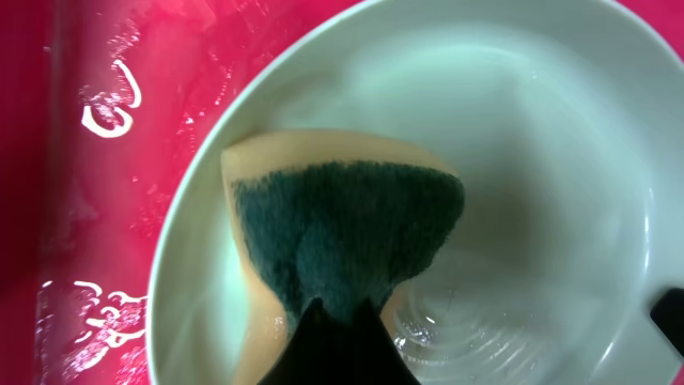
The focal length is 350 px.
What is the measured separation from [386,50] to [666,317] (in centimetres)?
14.7

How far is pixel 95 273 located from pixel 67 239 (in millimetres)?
12

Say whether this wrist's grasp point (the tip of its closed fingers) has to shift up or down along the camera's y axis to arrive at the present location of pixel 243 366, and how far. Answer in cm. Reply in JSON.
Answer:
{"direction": "down", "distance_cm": 1.9}

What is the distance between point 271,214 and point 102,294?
0.191ft

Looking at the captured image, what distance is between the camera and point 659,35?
119 millimetres

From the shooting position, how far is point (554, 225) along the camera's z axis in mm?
121

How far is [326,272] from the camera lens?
8.1 centimetres

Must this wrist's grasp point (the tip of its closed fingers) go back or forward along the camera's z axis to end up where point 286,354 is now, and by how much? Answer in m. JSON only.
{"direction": "back", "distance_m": 0.030}

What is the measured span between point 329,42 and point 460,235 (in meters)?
0.072

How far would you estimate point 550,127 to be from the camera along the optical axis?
112 millimetres

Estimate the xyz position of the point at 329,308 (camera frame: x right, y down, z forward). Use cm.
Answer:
(-0.3, 2.6, 7.9)

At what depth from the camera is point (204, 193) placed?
0.095 m

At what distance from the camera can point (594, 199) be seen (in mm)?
123

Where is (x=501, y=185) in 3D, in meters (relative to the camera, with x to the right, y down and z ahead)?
(0.052, -0.002, 0.113)

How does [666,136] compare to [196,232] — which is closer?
[196,232]

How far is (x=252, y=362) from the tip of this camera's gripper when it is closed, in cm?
3.2

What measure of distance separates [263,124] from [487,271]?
3.50 inches

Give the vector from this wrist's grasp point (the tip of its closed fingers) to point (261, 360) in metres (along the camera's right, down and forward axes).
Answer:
(-0.023, 0.015, 0.006)

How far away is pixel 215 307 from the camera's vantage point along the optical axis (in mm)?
102

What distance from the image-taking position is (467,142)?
10.7cm

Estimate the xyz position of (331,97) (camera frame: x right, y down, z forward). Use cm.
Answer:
(-0.3, -2.6, 9.6)

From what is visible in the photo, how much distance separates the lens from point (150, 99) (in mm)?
90

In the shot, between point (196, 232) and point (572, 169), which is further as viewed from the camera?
point (572, 169)

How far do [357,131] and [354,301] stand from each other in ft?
0.151
